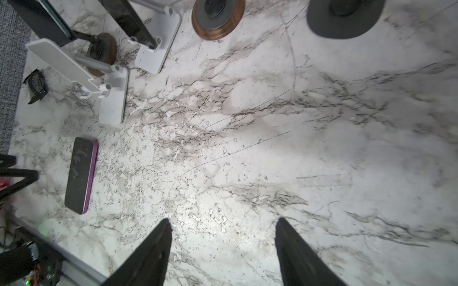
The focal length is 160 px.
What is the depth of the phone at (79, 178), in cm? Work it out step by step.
True span ≈ 14.5 cm
Edges: (75, 211), (86, 139)
Apparent span = √((86 − 75)² + (211 − 139)²) = 73 px
Depth = focal length × true span / apparent span = 160 × 14.5 / 73 = 31.8 cm
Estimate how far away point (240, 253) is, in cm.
22.1
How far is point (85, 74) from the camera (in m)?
0.261
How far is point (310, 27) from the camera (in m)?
0.214
